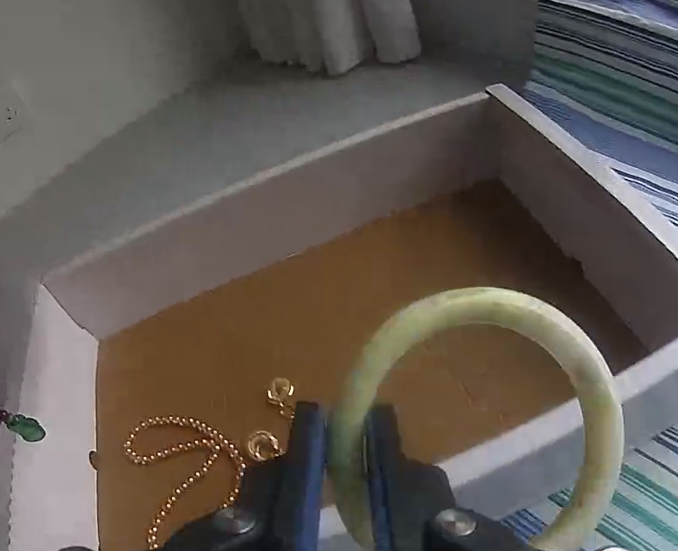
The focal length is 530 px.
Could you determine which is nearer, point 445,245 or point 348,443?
point 348,443

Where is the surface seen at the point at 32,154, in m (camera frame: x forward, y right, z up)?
(0.821, -0.553, 0.217)

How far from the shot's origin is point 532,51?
63.2 cm

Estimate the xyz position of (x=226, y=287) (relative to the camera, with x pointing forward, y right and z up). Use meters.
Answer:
(0.508, -0.109, -0.011)

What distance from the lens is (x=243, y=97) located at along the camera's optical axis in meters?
0.833

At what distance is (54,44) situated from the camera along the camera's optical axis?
753 millimetres

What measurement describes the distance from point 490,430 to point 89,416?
0.343 metres

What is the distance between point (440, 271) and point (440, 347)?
0.261ft

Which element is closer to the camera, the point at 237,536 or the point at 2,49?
the point at 237,536

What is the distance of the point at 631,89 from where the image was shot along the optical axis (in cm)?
50.9

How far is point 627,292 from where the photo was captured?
1.132ft

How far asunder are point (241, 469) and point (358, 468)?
0.284 meters

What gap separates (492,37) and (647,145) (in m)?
0.282

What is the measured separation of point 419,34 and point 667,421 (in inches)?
26.62

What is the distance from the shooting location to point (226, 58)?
3.172ft

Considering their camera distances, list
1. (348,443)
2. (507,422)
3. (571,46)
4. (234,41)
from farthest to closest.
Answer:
(234,41) → (571,46) → (507,422) → (348,443)

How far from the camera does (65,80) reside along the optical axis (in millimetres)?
797

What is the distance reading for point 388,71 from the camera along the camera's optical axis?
2.475ft

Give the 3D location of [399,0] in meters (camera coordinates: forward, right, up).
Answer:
(0.700, 0.089, 0.404)

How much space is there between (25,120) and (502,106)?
78.6 cm

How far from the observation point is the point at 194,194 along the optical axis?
0.663 meters

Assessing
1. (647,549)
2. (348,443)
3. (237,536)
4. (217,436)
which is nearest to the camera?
(237,536)

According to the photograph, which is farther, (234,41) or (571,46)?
(234,41)
